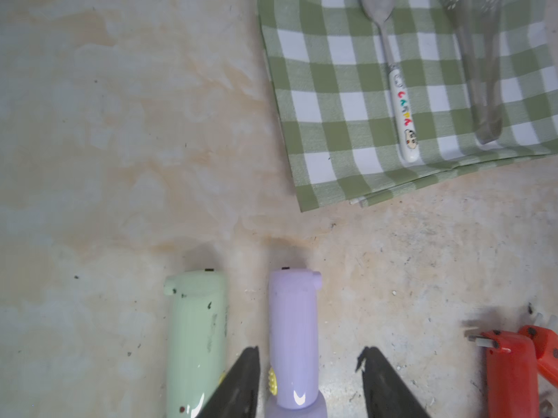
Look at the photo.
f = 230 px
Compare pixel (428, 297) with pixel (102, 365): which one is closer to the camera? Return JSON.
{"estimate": "pixel (102, 365)"}
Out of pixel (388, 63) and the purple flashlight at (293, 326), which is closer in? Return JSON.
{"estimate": "purple flashlight at (293, 326)"}
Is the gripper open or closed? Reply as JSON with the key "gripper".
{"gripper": "open"}
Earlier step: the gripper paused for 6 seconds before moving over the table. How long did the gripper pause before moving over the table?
6 seconds
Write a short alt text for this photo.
A gripper reaches toward colourful plastic objects on a pale, stained surface, near a cloth with utensils on it.
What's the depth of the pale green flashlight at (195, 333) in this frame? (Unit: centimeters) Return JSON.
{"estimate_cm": 15.2}
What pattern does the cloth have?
The cloth has a green and white checked pattern.
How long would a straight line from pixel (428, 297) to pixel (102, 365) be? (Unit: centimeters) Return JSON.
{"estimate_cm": 26.6}
